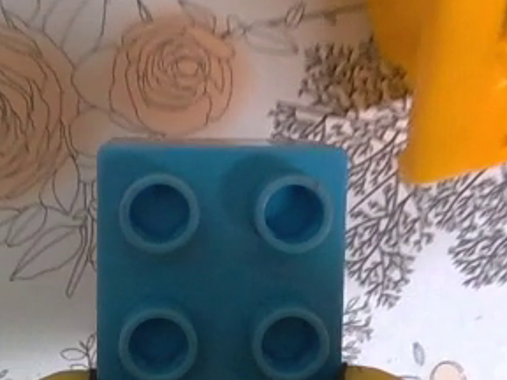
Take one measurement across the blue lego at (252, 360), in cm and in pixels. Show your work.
Real size ≈ 3.1 cm
Edge pixels: (98, 359), (339, 362)
Size in the image = √((339 − 98)² + (362 − 359)²) = 241 px
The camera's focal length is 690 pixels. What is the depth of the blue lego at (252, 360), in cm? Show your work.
Distance = focal length × real size / size in the image = 690 × 3.1 / 241 = 8.9 cm
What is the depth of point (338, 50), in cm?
15.2
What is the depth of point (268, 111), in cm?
15.0
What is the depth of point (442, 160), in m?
0.12
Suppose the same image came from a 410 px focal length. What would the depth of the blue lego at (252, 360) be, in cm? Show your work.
Distance = focal length × real size / size in the image = 410 × 3.1 / 241 = 5.3 cm
